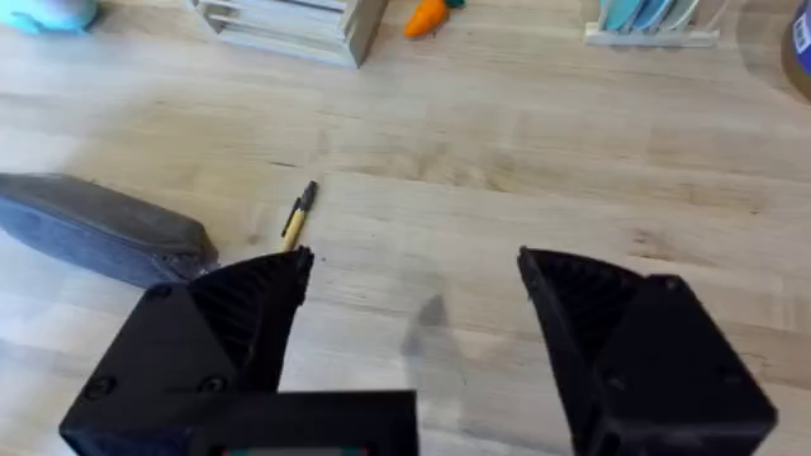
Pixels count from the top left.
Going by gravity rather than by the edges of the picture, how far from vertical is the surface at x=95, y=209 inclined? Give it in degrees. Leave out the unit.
30
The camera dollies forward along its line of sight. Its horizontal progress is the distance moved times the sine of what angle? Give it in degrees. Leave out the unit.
17
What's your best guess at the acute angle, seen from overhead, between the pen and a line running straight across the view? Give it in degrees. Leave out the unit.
69
